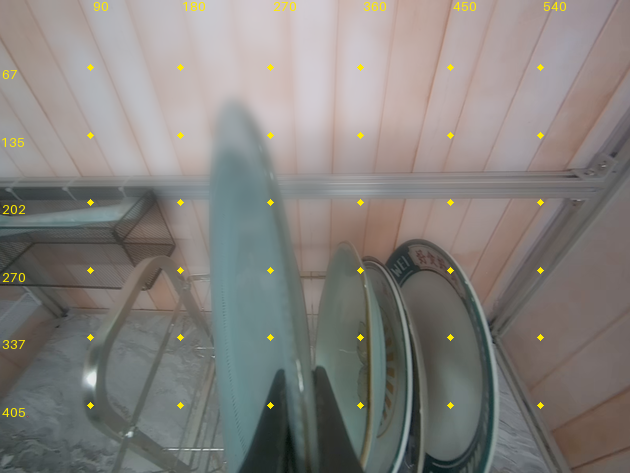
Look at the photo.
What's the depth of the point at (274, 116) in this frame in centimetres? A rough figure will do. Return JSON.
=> {"value_cm": 42}
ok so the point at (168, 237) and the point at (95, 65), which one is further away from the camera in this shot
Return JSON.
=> {"value": "point at (168, 237)"}
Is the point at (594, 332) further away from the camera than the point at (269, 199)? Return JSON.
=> {"value": true}
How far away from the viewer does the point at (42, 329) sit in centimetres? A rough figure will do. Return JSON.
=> {"value_cm": 67}
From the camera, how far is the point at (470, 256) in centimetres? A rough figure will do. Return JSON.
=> {"value_cm": 60}
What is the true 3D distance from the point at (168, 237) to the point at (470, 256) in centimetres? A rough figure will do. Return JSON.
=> {"value_cm": 67}
